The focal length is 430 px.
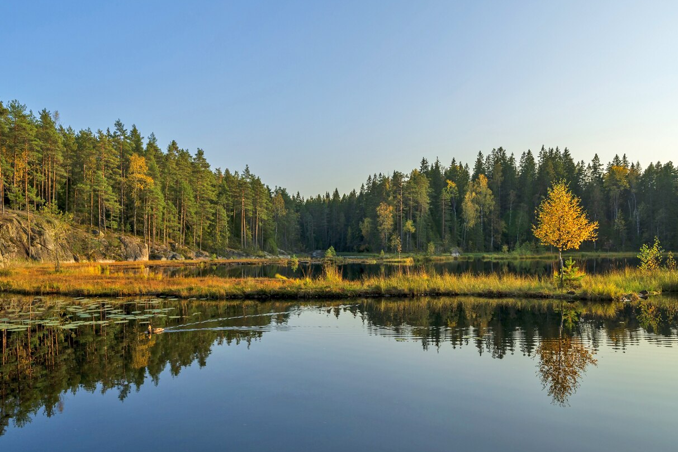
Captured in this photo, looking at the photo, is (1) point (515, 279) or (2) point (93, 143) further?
(2) point (93, 143)

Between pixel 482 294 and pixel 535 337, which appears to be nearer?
pixel 535 337

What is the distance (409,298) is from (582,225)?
13.2 meters

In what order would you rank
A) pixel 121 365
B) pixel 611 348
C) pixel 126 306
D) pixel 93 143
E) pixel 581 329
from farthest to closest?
pixel 93 143, pixel 126 306, pixel 581 329, pixel 611 348, pixel 121 365

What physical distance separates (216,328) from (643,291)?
24.1 metres

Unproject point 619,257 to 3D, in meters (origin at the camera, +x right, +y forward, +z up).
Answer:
(51.01, 82.66, -5.86)

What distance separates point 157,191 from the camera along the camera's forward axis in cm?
7464

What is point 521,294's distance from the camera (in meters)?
25.7

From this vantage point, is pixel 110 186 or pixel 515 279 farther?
pixel 110 186

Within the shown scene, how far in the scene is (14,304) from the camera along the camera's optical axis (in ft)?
72.2

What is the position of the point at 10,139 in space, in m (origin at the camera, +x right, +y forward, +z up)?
(-46.04, 58.57, 12.12)

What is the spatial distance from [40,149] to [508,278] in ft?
222

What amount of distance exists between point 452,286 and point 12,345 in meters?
22.3

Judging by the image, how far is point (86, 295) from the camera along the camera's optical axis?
85.1ft

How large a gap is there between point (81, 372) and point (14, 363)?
2.11m

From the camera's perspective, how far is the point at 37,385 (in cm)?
923

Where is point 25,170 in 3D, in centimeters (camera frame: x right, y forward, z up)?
(-4637, 6172, 807)

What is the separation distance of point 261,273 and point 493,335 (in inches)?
1375

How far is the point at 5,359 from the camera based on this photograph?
11.0m

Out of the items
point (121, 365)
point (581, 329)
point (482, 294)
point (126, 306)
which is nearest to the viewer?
point (121, 365)

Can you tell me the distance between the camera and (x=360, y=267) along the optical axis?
60648 mm

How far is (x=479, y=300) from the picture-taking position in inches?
967

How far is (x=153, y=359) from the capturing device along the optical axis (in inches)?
459
